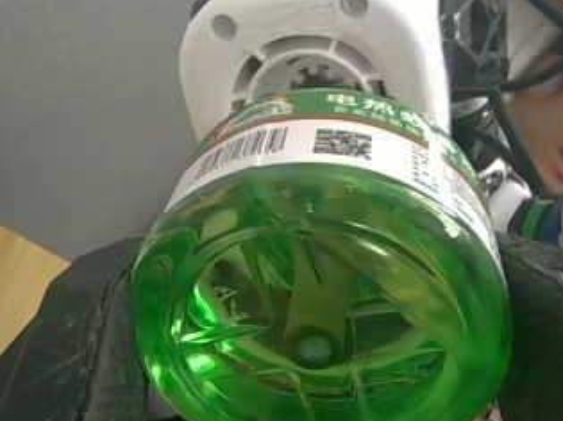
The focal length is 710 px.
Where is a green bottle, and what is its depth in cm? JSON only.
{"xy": [322, 318], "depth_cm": 8.8}
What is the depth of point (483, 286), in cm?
8.0
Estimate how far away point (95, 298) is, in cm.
8.1
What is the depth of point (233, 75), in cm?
15.0
